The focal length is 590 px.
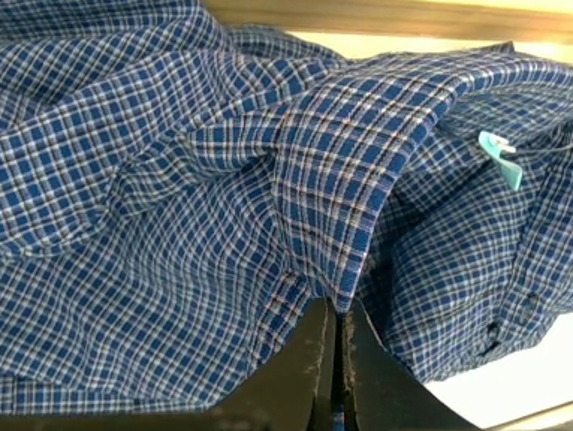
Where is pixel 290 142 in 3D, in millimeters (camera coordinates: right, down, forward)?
(1, -20, 161)

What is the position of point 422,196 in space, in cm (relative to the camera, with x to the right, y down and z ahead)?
(6.5, -0.9, 27.5)

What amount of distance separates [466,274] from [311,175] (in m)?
0.14

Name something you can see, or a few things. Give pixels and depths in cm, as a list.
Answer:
- shirt (115, 178): 23.4 cm

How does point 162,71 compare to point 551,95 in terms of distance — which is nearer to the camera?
point 551,95

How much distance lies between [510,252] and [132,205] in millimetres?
172

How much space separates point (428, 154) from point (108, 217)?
0.14 metres

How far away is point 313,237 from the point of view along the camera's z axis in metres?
0.15

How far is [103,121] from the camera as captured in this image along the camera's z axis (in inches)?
8.94

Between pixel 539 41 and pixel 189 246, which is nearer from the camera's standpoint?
pixel 189 246

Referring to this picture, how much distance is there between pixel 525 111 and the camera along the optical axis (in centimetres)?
20.9

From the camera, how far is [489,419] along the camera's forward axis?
380 millimetres

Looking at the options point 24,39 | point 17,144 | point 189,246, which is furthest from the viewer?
point 24,39

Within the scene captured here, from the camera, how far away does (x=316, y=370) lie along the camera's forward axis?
9.7 centimetres

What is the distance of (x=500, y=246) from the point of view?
26.5 centimetres

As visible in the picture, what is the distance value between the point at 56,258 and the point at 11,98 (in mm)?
69

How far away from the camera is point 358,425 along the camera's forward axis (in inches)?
2.86

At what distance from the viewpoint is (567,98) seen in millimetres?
205
